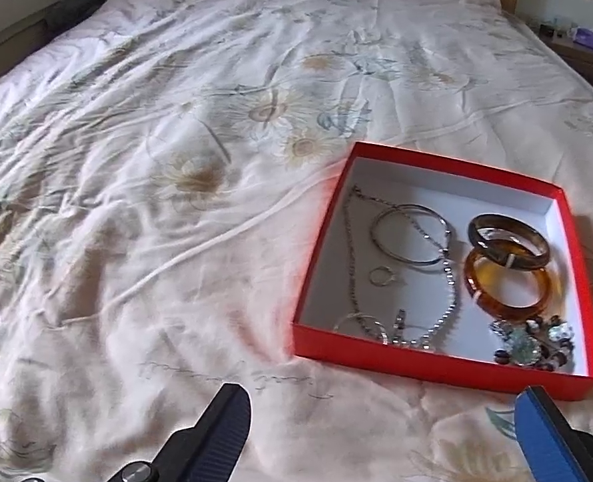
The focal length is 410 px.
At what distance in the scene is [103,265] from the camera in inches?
13.65

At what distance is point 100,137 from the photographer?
0.495 metres

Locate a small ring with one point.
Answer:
(381,277)

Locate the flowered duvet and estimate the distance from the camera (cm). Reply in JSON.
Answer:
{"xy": [173, 201], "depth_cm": 39.6}

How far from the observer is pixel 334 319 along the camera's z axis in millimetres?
283

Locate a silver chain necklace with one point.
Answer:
(446, 317)

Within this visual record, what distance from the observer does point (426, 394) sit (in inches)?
9.28

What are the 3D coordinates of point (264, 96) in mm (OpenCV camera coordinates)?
(-50, -201, 551)

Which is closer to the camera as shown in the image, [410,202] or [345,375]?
[345,375]

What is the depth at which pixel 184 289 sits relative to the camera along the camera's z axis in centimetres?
32.1

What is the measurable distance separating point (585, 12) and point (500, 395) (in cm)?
218.0

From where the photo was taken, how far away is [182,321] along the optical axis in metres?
0.296

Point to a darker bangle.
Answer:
(506, 234)

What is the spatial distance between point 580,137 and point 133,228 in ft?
1.773

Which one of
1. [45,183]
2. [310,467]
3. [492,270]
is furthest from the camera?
[45,183]

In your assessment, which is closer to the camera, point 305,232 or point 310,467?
point 310,467

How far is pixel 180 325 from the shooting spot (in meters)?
0.294

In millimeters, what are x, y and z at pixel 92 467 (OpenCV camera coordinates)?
(-140, 137, 214)

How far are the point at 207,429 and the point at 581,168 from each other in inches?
18.54

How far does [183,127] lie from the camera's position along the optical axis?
0.481m

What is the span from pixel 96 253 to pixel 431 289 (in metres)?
0.295
